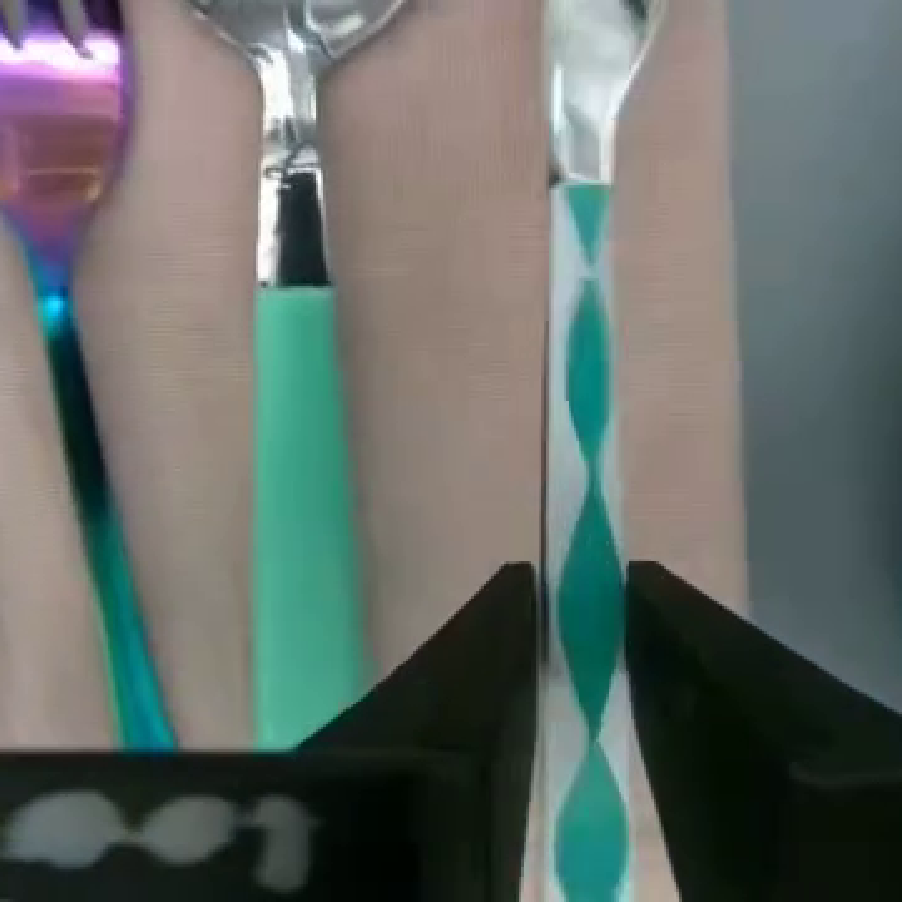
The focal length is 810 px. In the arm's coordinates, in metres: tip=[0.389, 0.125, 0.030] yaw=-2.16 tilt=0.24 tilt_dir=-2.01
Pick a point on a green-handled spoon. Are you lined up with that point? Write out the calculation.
Green-handled spoon: pixel (301, 377)
Spot straight below the gripper: (540, 527)
Gap right in the picture ≈ -0.035 m
Gap up in the picture ≈ 0.026 m
Picture right, in the arm's axes = (cos(yaw), sin(yaw)) = (cos(-2.16), sin(-2.16)) = (-0.556, -0.831)
Picture up, in the arm's axes = (-sin(yaw), cos(yaw)) = (0.831, -0.556)
Move = gap right × picture right + gap up × picture up = -0.035 × (-0.556, -0.831) + 0.026 × (0.831, -0.556) = (0.041, 0.015) m
Goal = tip + move = (0.389, 0.125) + (0.041, 0.015) = (0.430, 0.140) m
Distance to move = √(0.041² + 0.015²) = 0.044 m
Lined up (within 0.02 m)? 0.044 ≥ 0.02, so no
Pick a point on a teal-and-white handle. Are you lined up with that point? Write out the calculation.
Teal-and-white handle: pixel (585, 377)
Spot straight below the gripper: (540, 527)
Gap right in the picture ≈ 0.008 m
Gap up in the picture ≈ 0.024 m
Picture right, in the arm's axes = (cos(yaw), sin(yaw)) = (cos(-2.16), sin(-2.16)) = (-0.556, -0.831)
Picture up, in the arm's axes = (-sin(yaw), cos(yaw)) = (0.831, -0.556)
Move = gap right × picture right + gap up × picture up = 0.008 × (-0.556, -0.831) + 0.024 × (0.831, -0.556) = (0.015, -0.020) m
Goal = tip + move = (0.389, 0.125) + (0.015, -0.020) = (0.404, 0.105) m
Distance to move = √(0.015² + (-0.020)²) = 0.025 m
Lined up (within 0.02 m)? 0.025 ≥ 0.02, so no
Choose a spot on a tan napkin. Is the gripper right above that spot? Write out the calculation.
Tan napkin: pixel (447, 329)
Spot straight below the gripper: (540, 527)
Gap right in the picture ≈ -0.014 m
Gap up in the picture ≈ 0.032 m
Picture right, in the arm's axes = (cos(yaw), sin(yaw)) = (cos(-2.16), sin(-2.16)) = (-0.556, -0.831)
Picture up, in the arm's axes = (-sin(yaw), cos(yaw)) = (0.831, -0.556)
Move = gap right × picture right + gap up × picture up = -0.014 × (-0.556, -0.831) + 0.032 × (0.831, -0.556) = (0.034, -0.006) m
Goal = tip + move = (0.389, 0.125) + (0.034, -0.006) = (0.423, 0.119) m
Distance to move = √(0.034² + (-0.006)²) = 0.035 m
Lined up (within 0.02 m)? 0.035 ≥ 0.02, so no
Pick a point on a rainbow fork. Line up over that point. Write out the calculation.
Rainbow fork: pixel (46, 279)
Spot straight below the gripper: (540, 527)
Gap right in the picture ≈ -0.070 m
Gap up in the picture ≈ 0.041 m
Picture right, in the arm's axes = (cos(yaw), sin(yaw)) = (cos(-2.16), sin(-2.16)) = (-0.556, -0.831)
Picture up, in the arm's axes = (-sin(yaw), cos(yaw)) = (0.831, -0.556)
Move = gap right × picture right + gap up × picture up = -0.070 × (-0.556, -0.831) + 0.041 × (0.831, -0.556) = (0.073, 0.035) m
Goal = tip + move = (0.389, 0.125) + (0.073, 0.035) = (0.462, 0.160) m
Distance to move = √(0.073² + 0.035²) = 0.081 m
Lined up before the move (within 0.02 m)? 0.081 ≥ 0.02, so no
